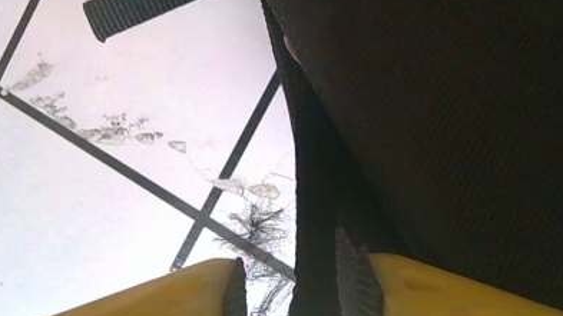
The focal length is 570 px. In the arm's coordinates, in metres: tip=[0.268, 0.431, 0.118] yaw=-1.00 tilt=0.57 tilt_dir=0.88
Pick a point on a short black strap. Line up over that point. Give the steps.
Short black strap: at (106, 7)
Where the gripper would land: (356, 198)
Error right in the image: about -0.090 m
Error up in the image: about 0.069 m
Image right, in the arm's axes = (cos(yaw), sin(yaw)) = (cos(-1.00), sin(-1.00)) = (0.540, -0.841)
Image up, in the arm's axes = (-sin(yaw), cos(yaw)) = (0.841, 0.540)
Move = error right * image right + error up * image up = -0.090 * (0.540, -0.841) + 0.069 * (0.841, 0.540) = (0.009, 0.113) m
New position = tip + move = (0.268, 0.431) + (0.009, 0.113) = (0.277, 0.544) m
Distance to move = sqrt(0.009^2 + 0.113^2) = 0.113 m
Lined up before moving (within 0.02 m)? 0.113 >= 0.02, so no
